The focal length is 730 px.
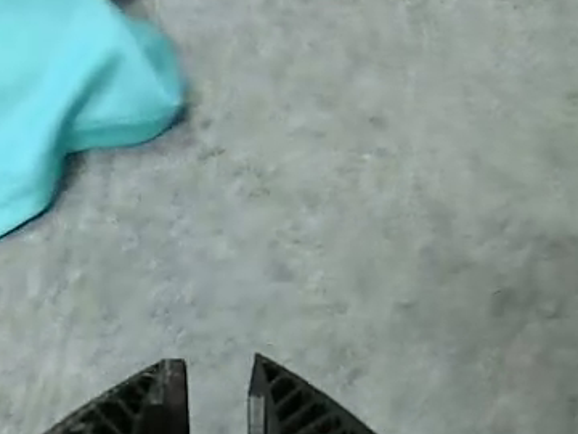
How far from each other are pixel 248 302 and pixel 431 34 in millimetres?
146

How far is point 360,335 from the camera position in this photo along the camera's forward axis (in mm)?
312

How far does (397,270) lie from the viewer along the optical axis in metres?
0.318

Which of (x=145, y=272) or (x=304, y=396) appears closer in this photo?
(x=304, y=396)

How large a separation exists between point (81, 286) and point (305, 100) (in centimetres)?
12.9

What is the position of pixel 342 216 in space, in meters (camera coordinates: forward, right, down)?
(0.321, 0.023, 0.000)

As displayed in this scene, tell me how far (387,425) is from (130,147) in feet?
0.532

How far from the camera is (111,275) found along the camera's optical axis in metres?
0.308

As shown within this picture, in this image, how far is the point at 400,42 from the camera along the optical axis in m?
0.340

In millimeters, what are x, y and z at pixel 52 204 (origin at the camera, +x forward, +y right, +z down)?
(312, -104, -6)

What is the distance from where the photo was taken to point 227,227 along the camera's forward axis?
0.316 metres

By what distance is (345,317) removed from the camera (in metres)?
0.313

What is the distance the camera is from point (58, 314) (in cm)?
30.3

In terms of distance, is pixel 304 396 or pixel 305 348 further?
pixel 305 348

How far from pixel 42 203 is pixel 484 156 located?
192 mm

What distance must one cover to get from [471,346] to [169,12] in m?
0.198

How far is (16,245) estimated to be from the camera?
0.308 metres

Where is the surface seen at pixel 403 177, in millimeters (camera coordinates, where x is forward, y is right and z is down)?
(327, 50, -17)

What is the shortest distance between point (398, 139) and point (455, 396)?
0.112m

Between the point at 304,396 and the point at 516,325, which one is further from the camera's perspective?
the point at 516,325

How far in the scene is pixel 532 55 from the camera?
342 mm
